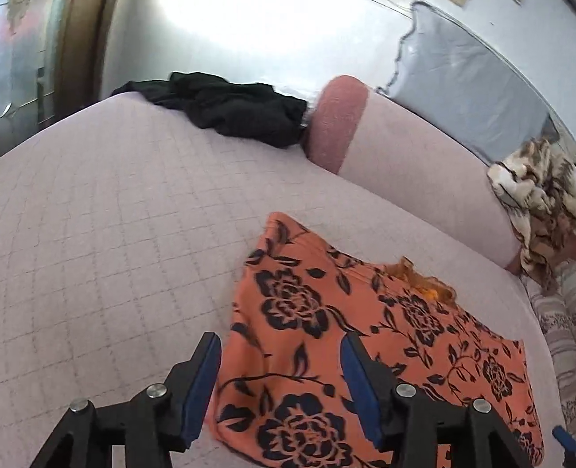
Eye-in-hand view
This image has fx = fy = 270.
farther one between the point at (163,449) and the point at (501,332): the point at (501,332)
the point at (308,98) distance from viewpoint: 0.624 meters
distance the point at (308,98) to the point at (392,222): 0.367 meters
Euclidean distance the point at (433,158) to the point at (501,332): 0.426 meters
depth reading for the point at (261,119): 0.499 meters
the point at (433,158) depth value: 0.586 meters
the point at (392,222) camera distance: 0.527 meters
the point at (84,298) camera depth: 0.185 meters
